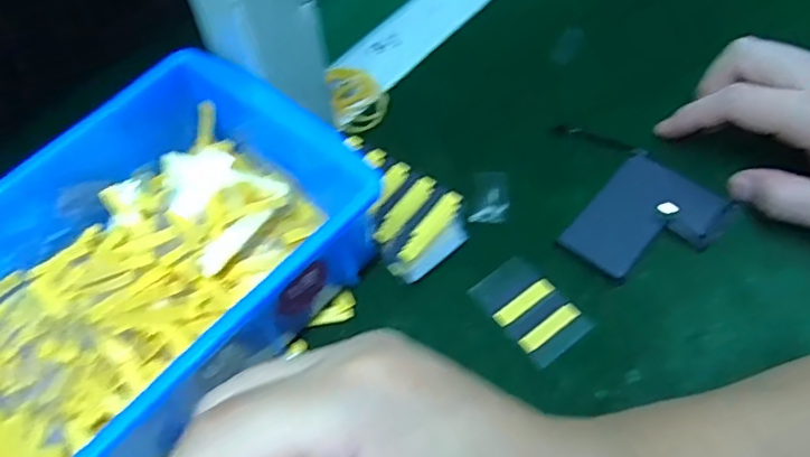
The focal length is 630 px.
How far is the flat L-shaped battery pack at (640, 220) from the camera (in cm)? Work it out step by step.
Endpoints: (607, 181), (707, 245)
True size: about 6.0 cm
Apparent size = sqrt((707 - 607)^2 + (245 - 181)^2) = 119 px
Depth = focal length * true size / apparent size = 630 * 6.0 / 119 = 31.8 cm
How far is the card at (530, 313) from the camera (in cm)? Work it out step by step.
Endpoints: (493, 271), (569, 348)
True size: about 5.1 cm
Apparent size = sqrt((569 - 493)^2 + (348 - 271)^2) = 108 px
Depth = focal length * true size / apparent size = 630 * 5.1 / 108 = 29.8 cm
